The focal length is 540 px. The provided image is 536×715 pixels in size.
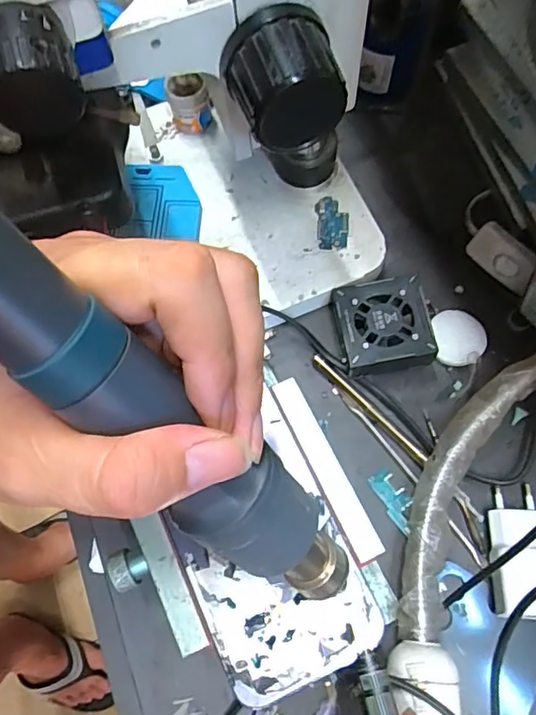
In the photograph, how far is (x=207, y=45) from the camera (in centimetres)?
24.2

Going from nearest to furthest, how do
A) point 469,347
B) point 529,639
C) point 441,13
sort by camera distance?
point 529,639
point 469,347
point 441,13

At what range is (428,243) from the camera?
0.390m

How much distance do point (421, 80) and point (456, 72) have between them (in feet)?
0.096

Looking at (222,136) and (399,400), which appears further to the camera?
(222,136)

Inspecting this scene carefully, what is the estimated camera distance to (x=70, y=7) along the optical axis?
7.21 inches

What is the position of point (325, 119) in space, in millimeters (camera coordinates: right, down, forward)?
(27, -110, 251)

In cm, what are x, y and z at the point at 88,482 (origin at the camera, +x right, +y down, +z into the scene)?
(-4.6, 3.2, 13.9)

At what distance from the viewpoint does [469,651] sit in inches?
11.94

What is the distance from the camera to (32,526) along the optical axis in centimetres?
105.0

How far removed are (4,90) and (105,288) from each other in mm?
79

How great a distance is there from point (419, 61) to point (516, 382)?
0.262 m

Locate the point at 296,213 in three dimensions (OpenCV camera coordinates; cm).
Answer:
(2.0, -10.1, 37.9)

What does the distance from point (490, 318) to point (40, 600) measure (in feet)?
3.321

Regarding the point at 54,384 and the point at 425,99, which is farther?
the point at 425,99

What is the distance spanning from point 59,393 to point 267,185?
11.34 inches

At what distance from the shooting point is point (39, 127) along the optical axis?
0.187 metres

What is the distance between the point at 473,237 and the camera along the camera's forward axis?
37.0 centimetres

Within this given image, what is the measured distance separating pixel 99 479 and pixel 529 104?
0.352 metres

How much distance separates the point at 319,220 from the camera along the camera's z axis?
373 mm

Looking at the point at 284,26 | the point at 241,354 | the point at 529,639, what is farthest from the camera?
the point at 529,639

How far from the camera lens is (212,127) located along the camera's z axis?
0.403m
